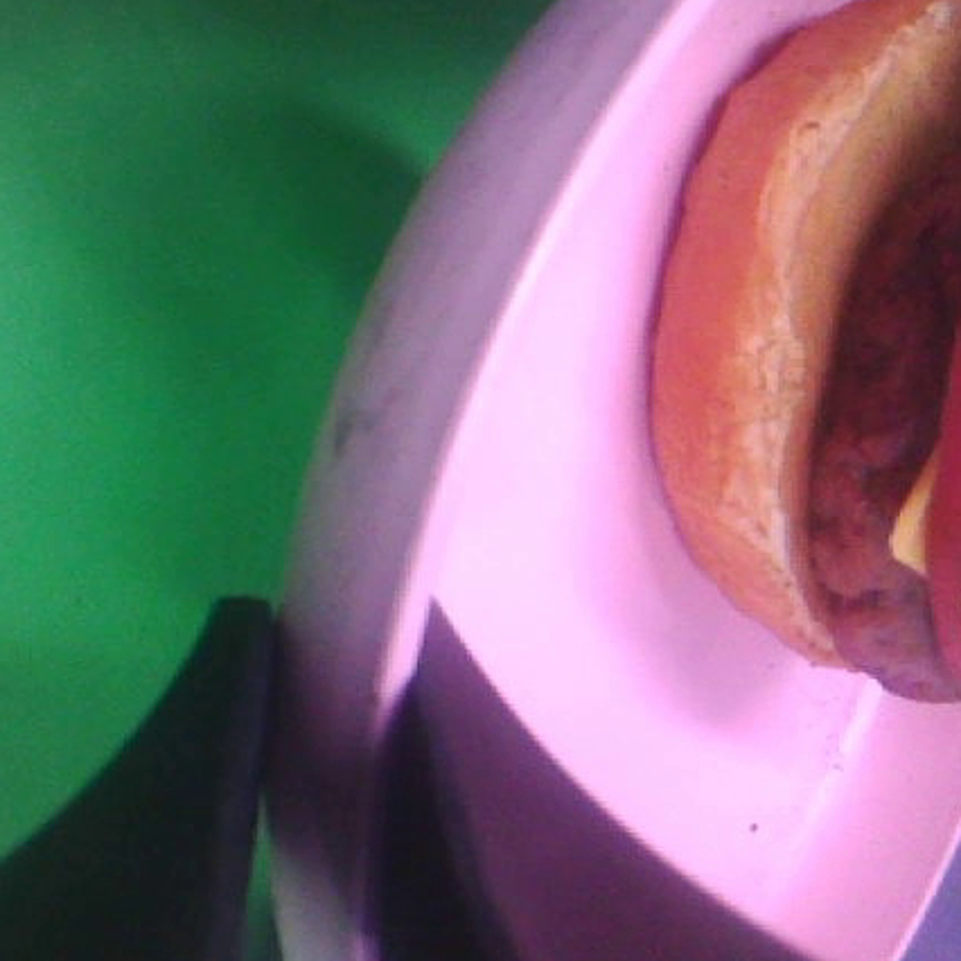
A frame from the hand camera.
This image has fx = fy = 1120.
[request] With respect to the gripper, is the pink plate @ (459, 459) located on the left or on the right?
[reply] Right
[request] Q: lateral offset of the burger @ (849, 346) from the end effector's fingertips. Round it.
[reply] 7 cm right
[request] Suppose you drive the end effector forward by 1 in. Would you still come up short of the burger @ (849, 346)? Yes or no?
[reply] Yes
